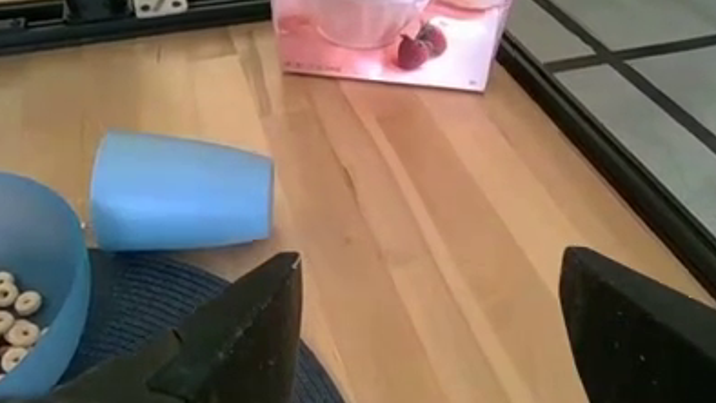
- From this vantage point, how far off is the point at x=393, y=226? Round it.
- 42 cm.
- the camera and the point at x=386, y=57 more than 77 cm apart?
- No.
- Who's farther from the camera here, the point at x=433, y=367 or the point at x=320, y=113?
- The point at x=320, y=113.
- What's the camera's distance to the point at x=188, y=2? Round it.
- 63 cm.
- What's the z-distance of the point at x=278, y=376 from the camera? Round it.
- 9 cm.
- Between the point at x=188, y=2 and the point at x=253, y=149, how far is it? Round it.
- 25 cm.
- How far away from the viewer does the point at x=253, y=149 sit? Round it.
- 47 cm.
